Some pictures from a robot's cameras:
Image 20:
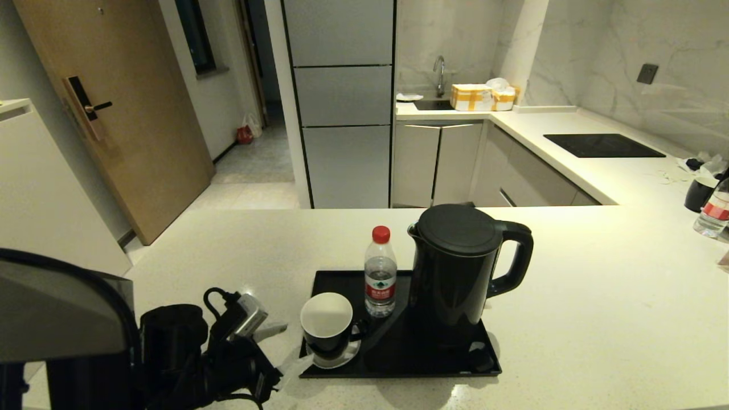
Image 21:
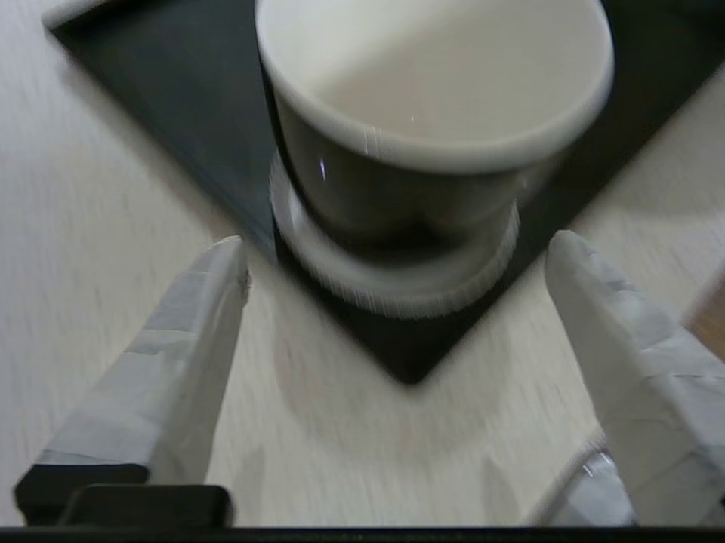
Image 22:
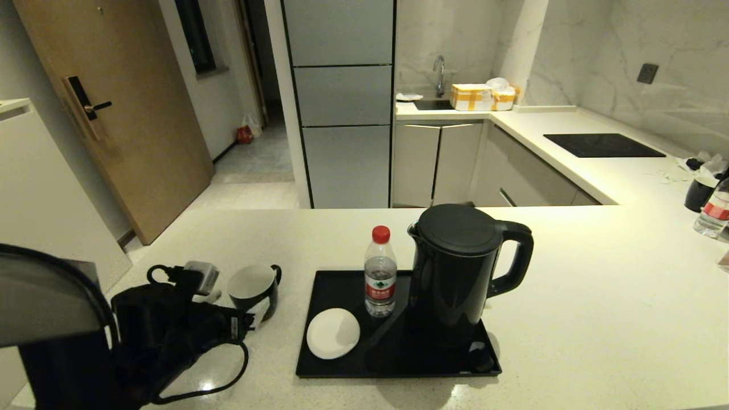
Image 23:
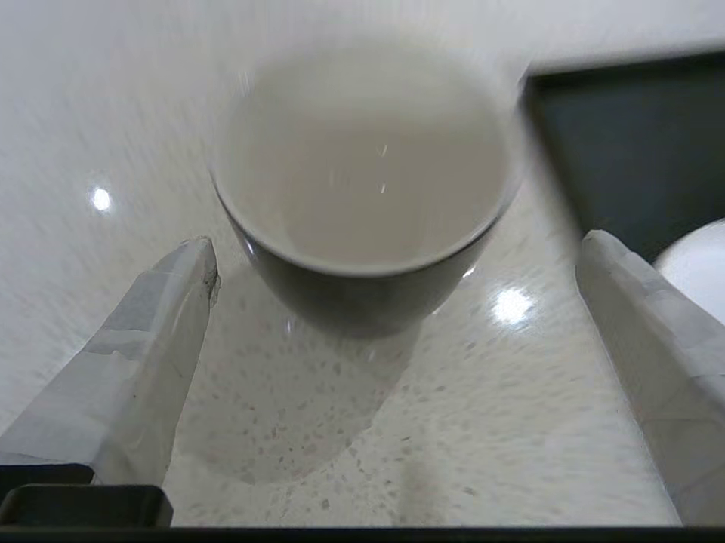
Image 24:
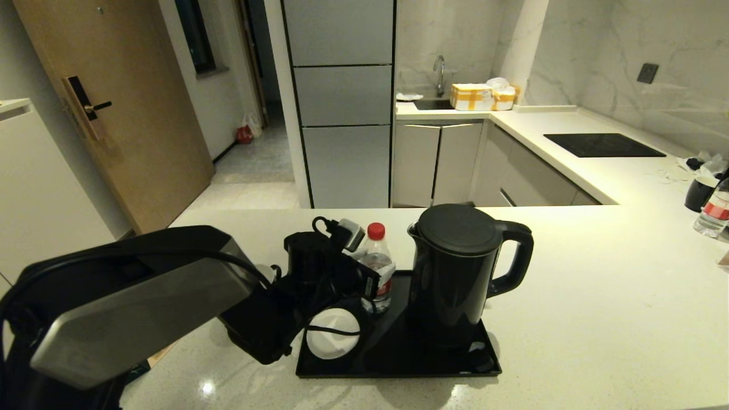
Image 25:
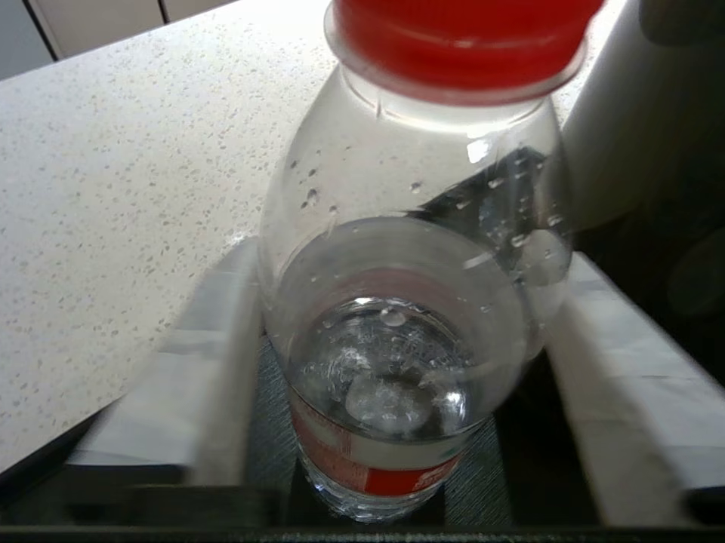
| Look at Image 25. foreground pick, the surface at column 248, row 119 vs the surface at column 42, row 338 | surface at column 42, row 338 |
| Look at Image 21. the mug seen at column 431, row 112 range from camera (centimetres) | 12 |
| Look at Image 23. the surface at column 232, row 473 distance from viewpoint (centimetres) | 21 |
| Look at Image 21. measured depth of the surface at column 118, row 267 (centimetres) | 22 |
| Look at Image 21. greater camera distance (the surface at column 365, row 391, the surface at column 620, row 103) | surface at column 620, row 103 |
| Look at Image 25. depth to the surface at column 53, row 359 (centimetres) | 26 |
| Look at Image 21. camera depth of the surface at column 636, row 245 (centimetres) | 24 |
